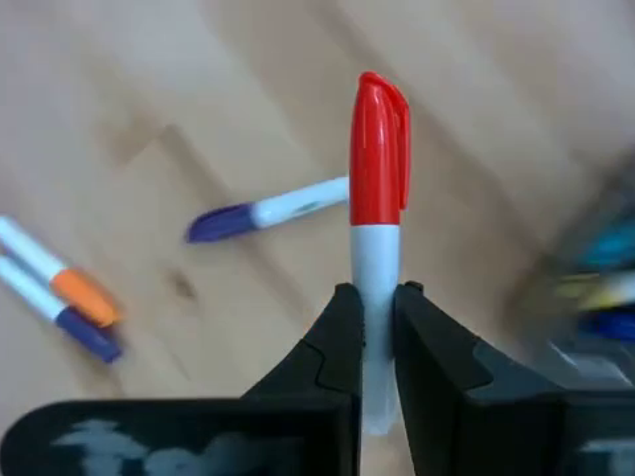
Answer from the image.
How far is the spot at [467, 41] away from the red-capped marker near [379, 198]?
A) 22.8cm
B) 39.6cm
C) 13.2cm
C) 13.2cm
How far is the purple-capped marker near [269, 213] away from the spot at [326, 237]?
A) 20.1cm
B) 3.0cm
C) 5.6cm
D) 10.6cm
B) 3.0cm
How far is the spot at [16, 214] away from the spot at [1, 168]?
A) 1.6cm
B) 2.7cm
B) 2.7cm
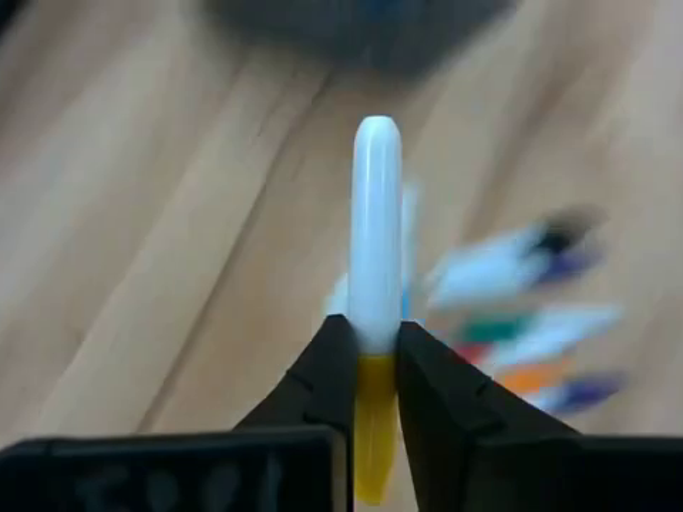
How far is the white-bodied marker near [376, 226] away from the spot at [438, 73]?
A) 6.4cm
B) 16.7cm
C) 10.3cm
B) 16.7cm
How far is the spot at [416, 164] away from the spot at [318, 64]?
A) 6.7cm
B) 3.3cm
A) 6.7cm
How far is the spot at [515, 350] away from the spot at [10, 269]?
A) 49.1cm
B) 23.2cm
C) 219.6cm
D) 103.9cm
B) 23.2cm
